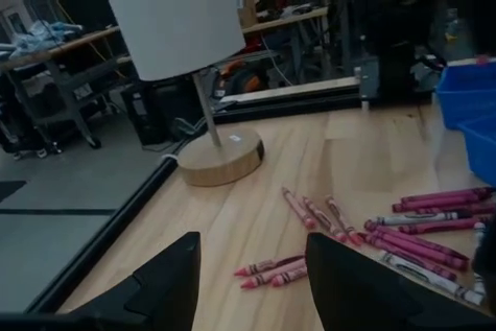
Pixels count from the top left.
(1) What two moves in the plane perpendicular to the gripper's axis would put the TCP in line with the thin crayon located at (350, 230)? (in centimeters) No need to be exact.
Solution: Shift 12 cm right and 10 cm down.
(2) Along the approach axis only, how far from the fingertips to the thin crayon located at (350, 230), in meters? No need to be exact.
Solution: 0.22 m.
